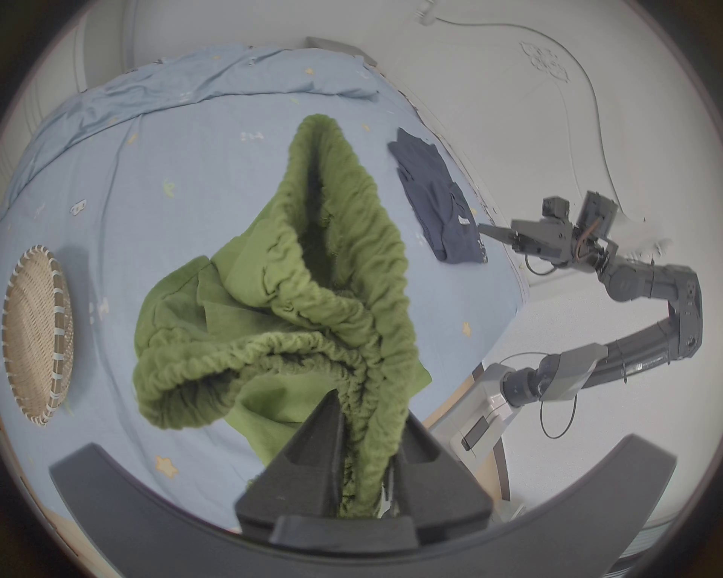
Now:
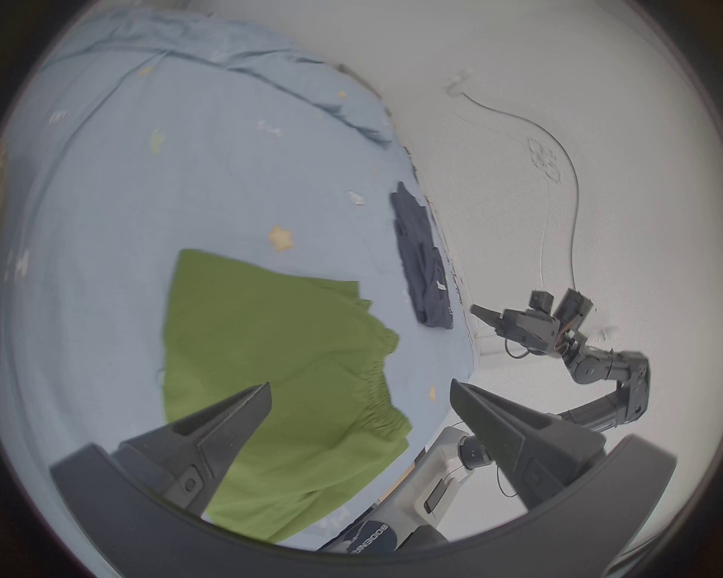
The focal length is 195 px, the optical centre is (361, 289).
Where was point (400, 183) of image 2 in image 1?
[399, 129]
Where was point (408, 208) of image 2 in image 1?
[412, 152]
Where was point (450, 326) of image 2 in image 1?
[482, 260]
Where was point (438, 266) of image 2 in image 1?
[459, 200]
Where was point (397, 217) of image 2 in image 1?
[399, 164]
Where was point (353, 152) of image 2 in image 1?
[339, 119]
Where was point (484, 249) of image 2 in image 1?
[510, 172]
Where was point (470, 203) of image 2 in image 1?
[483, 126]
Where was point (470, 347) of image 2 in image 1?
[515, 280]
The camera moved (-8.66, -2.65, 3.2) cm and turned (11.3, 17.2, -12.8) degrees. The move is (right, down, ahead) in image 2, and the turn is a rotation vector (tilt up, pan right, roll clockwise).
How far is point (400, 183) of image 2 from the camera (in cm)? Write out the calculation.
Same point in image 1: (399, 129)
Lens distortion: too large to triangulate
Depth by eye ≈ 64.7 cm
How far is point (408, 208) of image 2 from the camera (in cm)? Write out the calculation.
Same point in image 1: (412, 152)
Lens distortion: too large to triangulate
Depth by eye ≈ 58.8 cm
